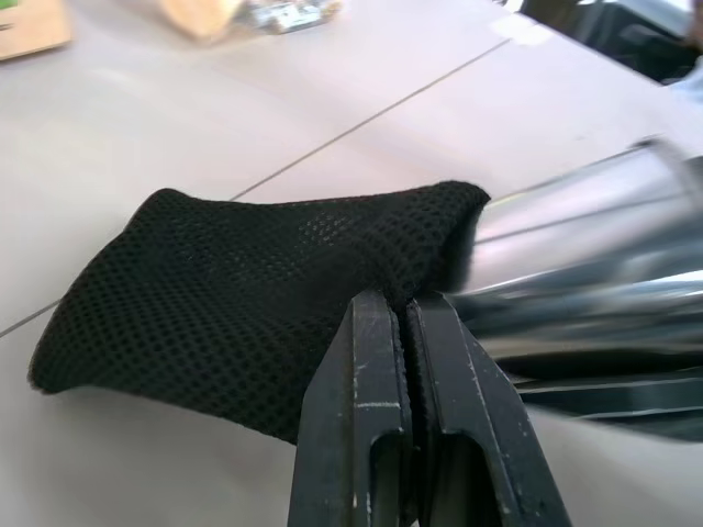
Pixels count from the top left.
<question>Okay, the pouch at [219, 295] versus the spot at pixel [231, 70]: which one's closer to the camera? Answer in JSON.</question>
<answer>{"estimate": "pouch at [219, 295]"}</answer>
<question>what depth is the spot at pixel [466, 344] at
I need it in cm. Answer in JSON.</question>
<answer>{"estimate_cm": 7.0}</answer>
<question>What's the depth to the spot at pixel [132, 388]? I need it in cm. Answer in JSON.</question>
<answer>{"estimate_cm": 11.8}</answer>
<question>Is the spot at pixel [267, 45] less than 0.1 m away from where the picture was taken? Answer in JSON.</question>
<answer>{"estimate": false}</answer>
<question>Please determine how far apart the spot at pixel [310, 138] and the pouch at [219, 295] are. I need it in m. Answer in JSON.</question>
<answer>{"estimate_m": 0.169}</answer>
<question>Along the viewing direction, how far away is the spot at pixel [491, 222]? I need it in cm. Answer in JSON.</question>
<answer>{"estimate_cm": 10.5}</answer>
